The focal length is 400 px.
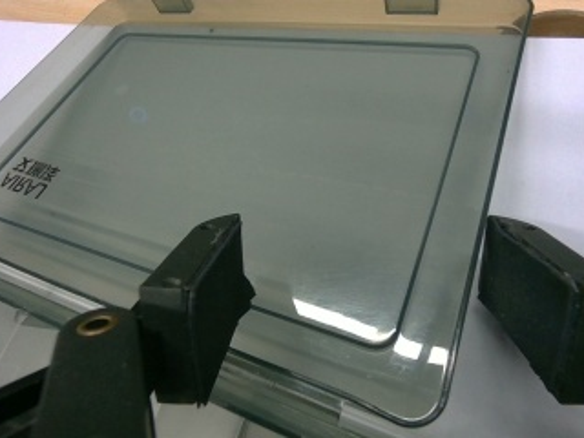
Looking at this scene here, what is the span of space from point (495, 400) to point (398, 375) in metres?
0.03

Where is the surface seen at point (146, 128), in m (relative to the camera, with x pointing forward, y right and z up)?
(0.167, -0.059, 0.037)

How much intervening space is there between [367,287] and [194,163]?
81mm

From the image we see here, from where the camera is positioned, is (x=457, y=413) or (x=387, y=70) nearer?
(x=457, y=413)

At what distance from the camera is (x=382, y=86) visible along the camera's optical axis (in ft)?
0.46

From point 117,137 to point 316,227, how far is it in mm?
99

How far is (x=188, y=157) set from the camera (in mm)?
153

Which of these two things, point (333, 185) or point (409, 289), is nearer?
point (409, 289)

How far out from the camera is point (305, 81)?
0.500 ft

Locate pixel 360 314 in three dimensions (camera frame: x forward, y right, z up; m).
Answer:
(0.104, 0.018, -0.025)

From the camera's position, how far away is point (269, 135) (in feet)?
0.48

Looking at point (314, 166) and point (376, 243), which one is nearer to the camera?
point (376, 243)

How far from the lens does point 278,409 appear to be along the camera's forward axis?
8.4cm

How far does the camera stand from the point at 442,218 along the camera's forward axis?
0.353 ft

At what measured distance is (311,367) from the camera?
101mm

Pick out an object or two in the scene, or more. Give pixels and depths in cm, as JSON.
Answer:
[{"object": "lid", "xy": [245, 145], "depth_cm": 14.7}]

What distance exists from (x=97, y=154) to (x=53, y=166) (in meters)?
0.02

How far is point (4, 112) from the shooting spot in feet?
0.66
